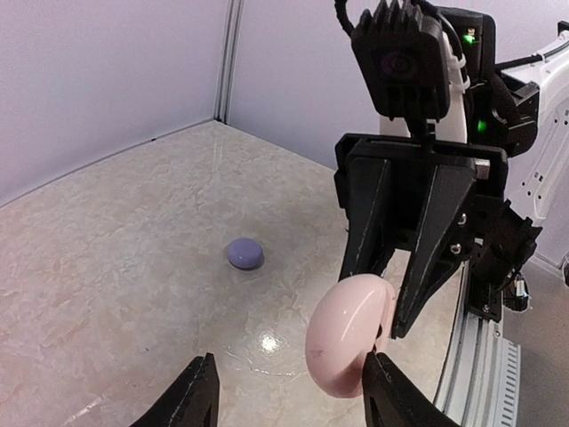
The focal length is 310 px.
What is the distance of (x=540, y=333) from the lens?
0.38 m

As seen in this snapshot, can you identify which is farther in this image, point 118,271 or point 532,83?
point 118,271

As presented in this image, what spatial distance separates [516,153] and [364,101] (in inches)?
20.24

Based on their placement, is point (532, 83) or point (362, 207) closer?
point (362, 207)

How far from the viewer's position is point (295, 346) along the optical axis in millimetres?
335

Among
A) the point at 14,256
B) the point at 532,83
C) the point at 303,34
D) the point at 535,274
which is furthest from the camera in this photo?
the point at 303,34

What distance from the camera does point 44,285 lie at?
0.32 metres

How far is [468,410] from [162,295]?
1.312 ft

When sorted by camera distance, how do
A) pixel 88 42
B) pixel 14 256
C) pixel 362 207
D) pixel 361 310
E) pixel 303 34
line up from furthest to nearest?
1. pixel 303 34
2. pixel 88 42
3. pixel 14 256
4. pixel 362 207
5. pixel 361 310

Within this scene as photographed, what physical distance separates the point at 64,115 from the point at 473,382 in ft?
2.64

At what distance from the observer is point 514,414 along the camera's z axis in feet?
0.88

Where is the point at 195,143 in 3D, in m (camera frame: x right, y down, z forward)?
(-0.209, -0.163, 0.698)

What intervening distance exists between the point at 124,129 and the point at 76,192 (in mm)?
223

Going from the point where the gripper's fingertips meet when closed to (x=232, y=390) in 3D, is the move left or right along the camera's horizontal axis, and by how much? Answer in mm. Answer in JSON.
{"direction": "left", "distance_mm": 54}

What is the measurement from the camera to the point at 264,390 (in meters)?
0.28

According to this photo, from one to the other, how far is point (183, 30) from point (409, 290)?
2.490 feet

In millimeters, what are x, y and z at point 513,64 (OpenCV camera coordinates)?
(226, -148, 229)

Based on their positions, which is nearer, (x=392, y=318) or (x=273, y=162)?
(x=392, y=318)

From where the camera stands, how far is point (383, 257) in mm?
166

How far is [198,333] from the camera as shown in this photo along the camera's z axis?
326 millimetres

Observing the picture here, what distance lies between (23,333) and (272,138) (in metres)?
0.75

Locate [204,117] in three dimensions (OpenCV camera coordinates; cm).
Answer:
(-23.5, -27.7, 85.8)

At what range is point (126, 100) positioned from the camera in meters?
0.60

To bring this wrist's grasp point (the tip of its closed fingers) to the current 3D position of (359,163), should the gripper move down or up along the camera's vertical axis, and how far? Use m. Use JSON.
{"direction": "up", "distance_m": 0.077}

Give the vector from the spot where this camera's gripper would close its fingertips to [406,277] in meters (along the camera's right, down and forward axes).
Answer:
(0.048, -0.025, 0.024)

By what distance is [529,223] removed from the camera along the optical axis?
0.37 metres

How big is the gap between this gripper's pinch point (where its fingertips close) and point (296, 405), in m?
0.23
